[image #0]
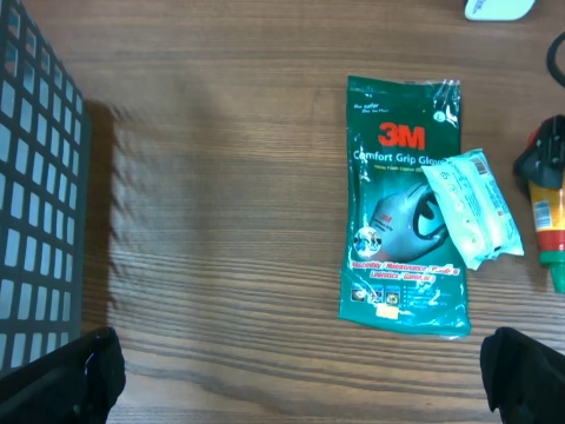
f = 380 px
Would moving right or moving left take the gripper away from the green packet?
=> Left
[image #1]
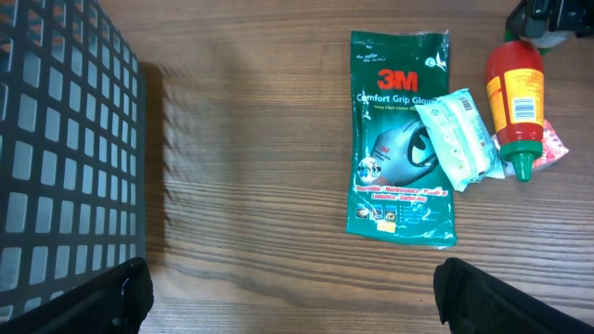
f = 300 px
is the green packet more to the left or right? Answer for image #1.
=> Right
